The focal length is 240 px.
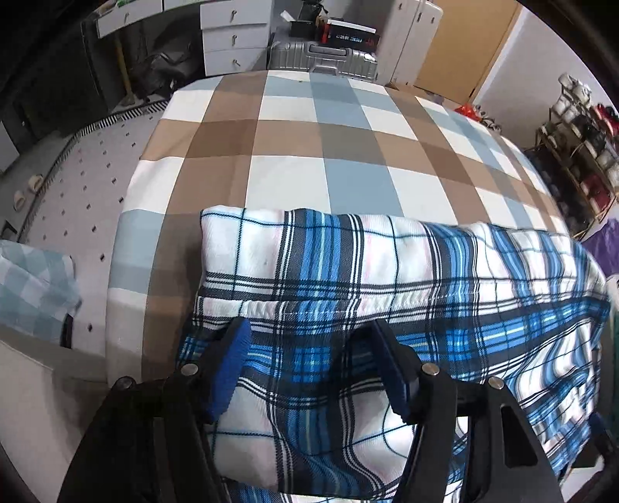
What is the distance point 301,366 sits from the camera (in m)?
0.106

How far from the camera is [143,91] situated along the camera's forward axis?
37.47 inches

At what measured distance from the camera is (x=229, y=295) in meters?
0.109

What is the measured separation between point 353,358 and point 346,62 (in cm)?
119.1

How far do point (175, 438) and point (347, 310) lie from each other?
9.3 centimetres

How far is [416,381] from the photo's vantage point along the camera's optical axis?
0.069 meters

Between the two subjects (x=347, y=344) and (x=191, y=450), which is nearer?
(x=191, y=450)

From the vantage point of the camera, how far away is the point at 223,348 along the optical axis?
8.3 centimetres

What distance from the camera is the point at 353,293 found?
11.6 cm

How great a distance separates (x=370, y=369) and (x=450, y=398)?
4.9cm

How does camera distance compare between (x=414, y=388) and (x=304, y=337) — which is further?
(x=304, y=337)

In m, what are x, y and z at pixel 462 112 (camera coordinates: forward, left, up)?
(1.166, -1.104, 1.086)

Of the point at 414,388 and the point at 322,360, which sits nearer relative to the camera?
the point at 414,388

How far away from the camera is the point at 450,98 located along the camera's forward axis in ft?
4.742

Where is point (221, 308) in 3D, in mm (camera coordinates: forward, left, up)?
(107, 41, -21)

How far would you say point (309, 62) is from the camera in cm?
79.2

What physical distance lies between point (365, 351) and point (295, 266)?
5.3cm
